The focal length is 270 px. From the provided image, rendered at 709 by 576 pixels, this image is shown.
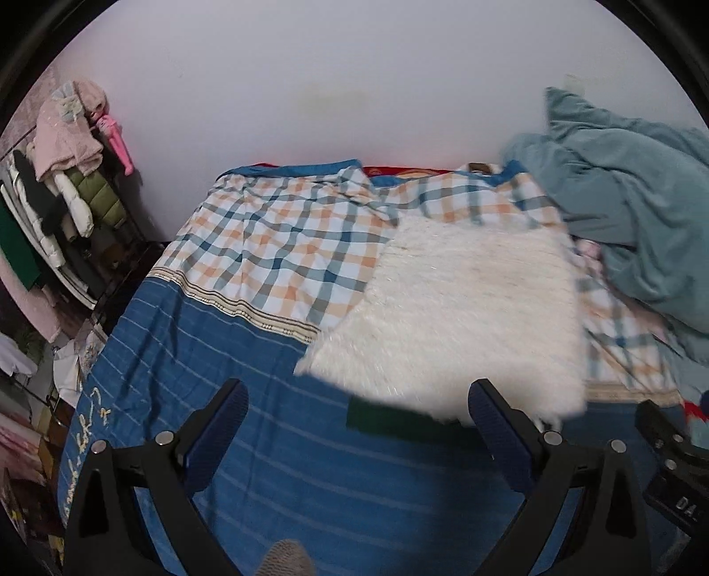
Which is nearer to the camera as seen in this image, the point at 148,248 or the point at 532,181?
the point at 532,181

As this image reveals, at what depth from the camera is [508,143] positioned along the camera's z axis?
2.365 feet

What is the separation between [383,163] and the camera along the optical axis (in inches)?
34.84

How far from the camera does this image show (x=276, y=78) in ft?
2.147

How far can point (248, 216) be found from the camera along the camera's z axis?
26.19 inches

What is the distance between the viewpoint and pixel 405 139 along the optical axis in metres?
0.799

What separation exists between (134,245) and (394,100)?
5.612ft

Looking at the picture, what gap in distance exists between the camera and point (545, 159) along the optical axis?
593 mm

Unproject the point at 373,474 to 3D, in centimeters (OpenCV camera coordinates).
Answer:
(2.1, 25.3, 31.6)

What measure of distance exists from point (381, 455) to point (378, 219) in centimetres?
49.7

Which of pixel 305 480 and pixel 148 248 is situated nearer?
pixel 305 480

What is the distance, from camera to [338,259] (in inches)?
21.82

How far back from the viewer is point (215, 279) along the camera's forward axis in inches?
22.36

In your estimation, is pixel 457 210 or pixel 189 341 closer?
pixel 189 341

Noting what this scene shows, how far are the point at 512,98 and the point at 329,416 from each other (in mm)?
1006

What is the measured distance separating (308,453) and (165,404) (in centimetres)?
30.1

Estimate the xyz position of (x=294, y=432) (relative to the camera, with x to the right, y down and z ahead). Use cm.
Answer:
(-9.9, 21.3, 36.9)

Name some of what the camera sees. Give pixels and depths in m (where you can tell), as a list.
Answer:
- folded fuzzy white garment [461,319]
- blue striped sheet [248,443]: 0.355 m
- checked plaid sheet [275,248]: 0.598 m
